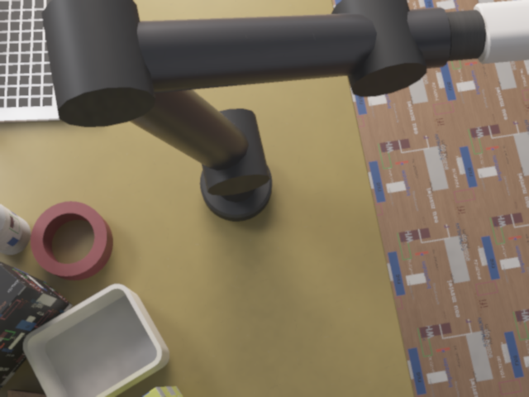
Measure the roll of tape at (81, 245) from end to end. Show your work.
True size ≈ 11.9 cm
Opposite edges: (35, 222), (108, 258)
Size in the image = sqrt((108 - 35)^2 + (258 - 222)^2) = 81 px
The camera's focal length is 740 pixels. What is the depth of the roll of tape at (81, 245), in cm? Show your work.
Distance = focal length * true size / size in the image = 740 * 11.9 / 81 = 108.7 cm
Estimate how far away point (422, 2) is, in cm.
202.8
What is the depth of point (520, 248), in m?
1.863
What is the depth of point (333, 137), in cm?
117.1
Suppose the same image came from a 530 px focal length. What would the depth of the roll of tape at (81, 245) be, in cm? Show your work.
Distance = focal length * true size / size in the image = 530 * 11.9 / 81 = 77.9 cm
